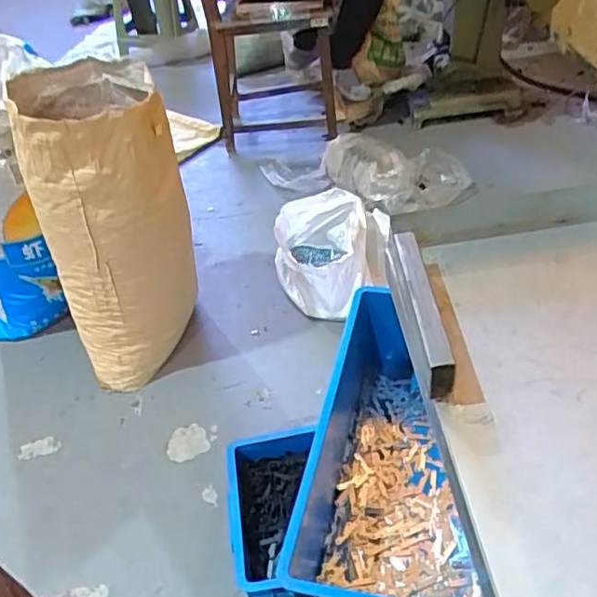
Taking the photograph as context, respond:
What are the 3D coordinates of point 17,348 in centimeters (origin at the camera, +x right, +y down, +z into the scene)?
(-82.1, 14.8, 184.5)

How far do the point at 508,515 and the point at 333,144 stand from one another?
218.6 centimetres

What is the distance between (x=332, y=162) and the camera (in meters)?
2.366

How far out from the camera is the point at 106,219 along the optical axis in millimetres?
1353

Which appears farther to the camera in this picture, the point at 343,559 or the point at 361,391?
the point at 361,391

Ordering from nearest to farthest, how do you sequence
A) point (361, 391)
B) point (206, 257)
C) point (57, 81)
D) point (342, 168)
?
point (361, 391) < point (57, 81) < point (206, 257) < point (342, 168)

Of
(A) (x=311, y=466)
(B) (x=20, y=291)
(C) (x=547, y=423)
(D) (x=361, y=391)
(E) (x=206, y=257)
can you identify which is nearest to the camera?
(C) (x=547, y=423)

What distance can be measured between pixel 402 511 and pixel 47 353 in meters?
1.166

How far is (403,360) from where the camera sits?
1.278m

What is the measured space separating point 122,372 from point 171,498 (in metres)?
0.361

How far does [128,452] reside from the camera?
1536mm

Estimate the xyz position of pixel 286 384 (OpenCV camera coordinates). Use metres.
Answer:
(-0.031, 0.223, 1.614)

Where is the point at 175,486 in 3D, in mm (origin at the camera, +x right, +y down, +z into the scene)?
(-283, 434, 1432)

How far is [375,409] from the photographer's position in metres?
1.226

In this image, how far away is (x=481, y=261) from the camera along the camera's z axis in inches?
24.15

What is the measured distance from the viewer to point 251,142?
2.786m

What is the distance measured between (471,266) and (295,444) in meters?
0.716

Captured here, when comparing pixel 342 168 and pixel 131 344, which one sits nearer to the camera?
pixel 131 344

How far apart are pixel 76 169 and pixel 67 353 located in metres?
0.644

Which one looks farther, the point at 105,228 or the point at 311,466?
the point at 105,228

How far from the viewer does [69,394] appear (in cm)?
168.1

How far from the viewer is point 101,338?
1586 millimetres

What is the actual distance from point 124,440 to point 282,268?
68.4cm
